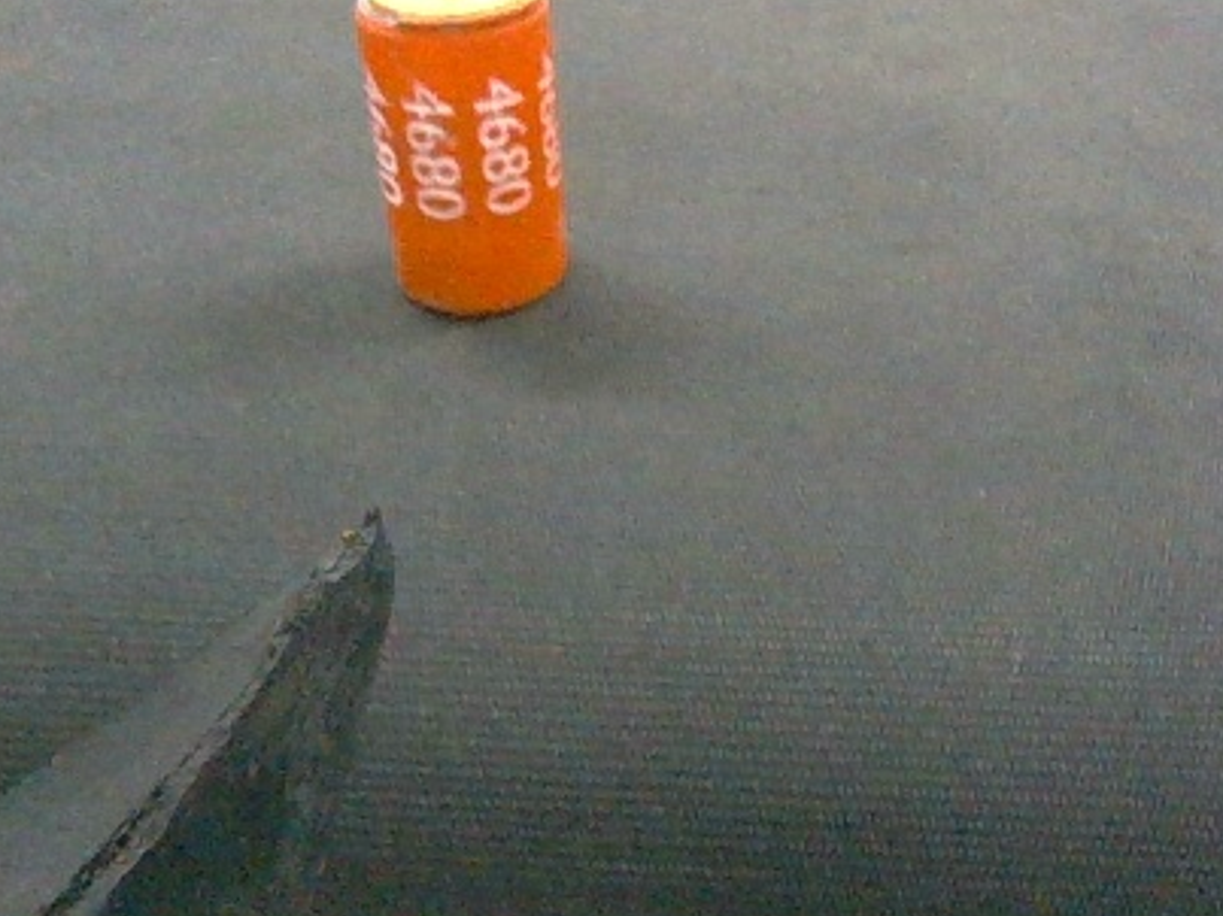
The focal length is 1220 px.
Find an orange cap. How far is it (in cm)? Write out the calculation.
Position in the image: (462, 141)
Edge pixels: (374, 142), (558, 127)
Apparent span = sqrt((558 - 374)^2 + (142 - 127)^2) = 185 px
Real span ≈ 4.5 cm
Depth = focal length * real span / apparent span = 1220 * 4.5 / 185 = 29.7 cm
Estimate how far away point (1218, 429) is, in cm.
28.7
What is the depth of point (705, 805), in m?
0.213
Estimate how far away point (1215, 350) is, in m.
0.316
